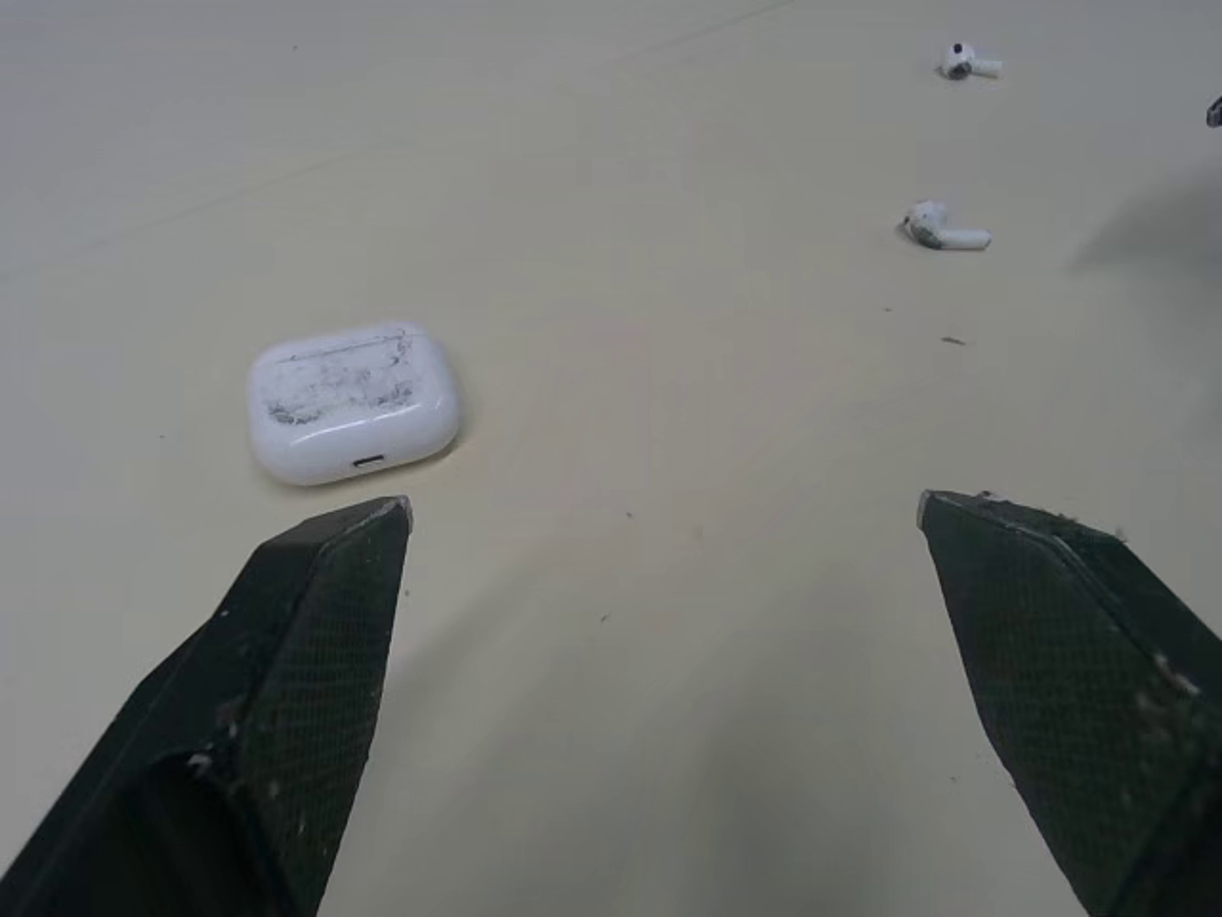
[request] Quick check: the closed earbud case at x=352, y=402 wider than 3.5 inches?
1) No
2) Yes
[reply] 1
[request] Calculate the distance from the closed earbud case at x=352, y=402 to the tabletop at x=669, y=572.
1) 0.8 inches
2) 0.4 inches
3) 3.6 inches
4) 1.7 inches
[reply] 3
